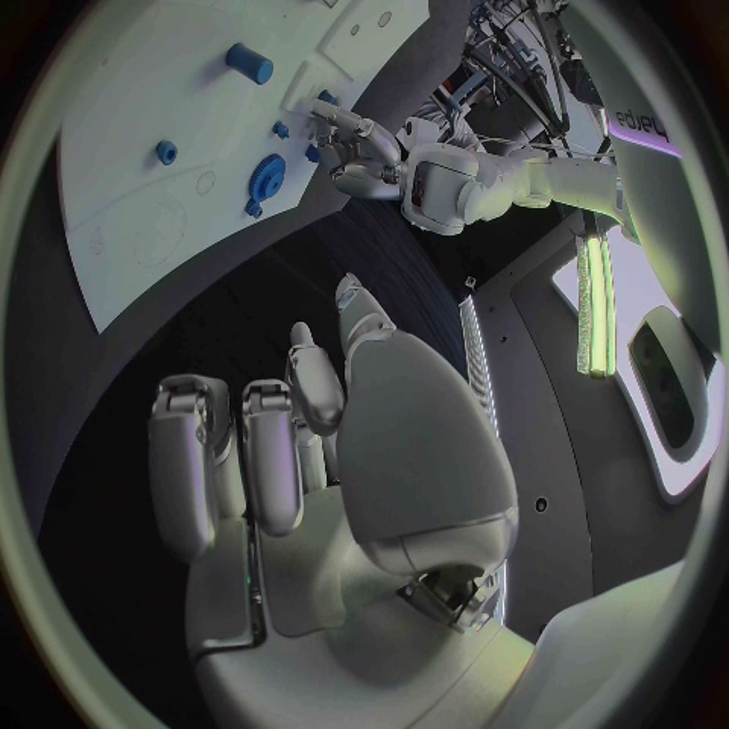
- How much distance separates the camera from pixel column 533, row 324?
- About 1509 mm.
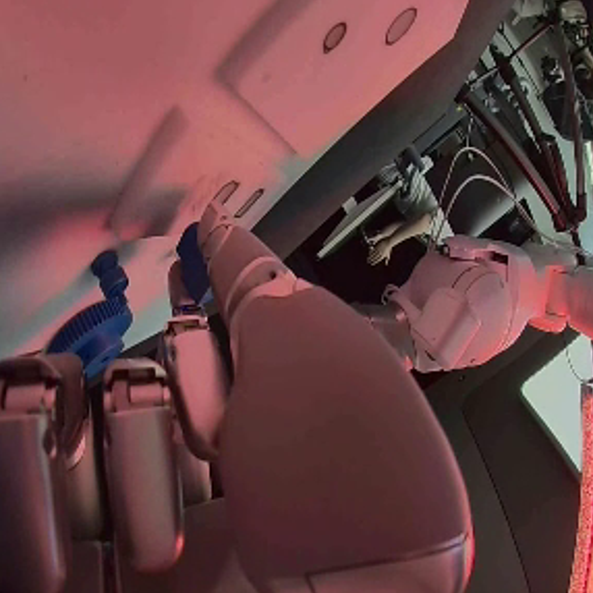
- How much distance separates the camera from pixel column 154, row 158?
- About 86 mm.
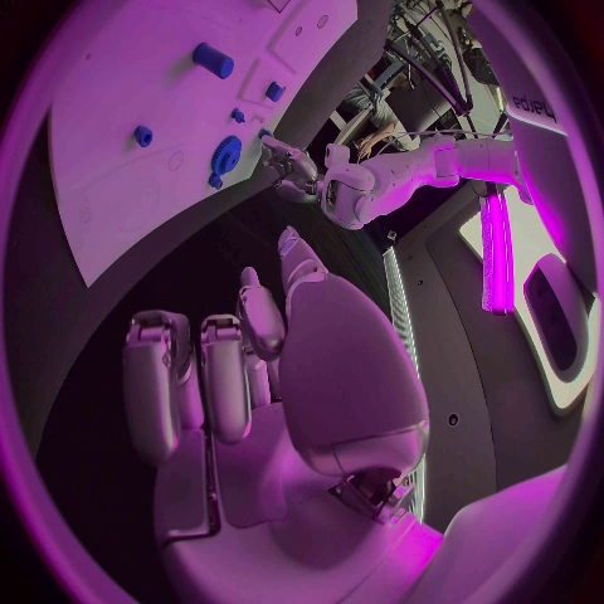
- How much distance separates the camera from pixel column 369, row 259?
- About 2208 mm.
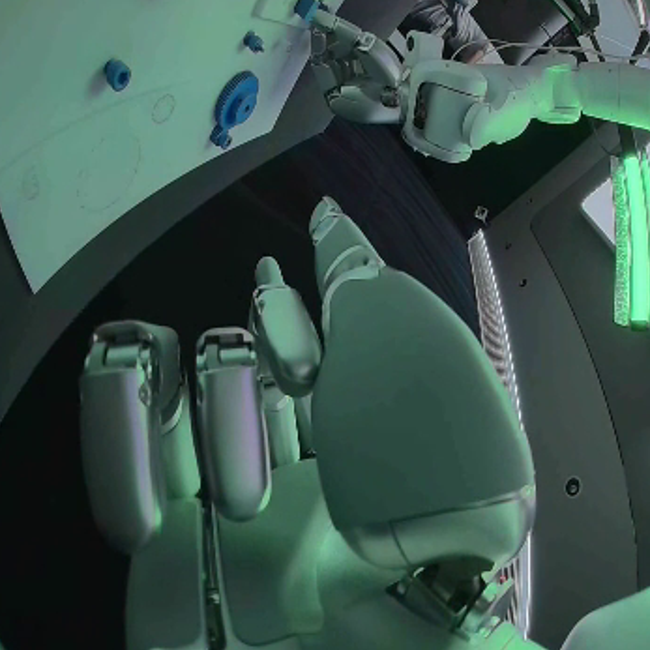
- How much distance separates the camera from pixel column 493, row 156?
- About 2068 mm.
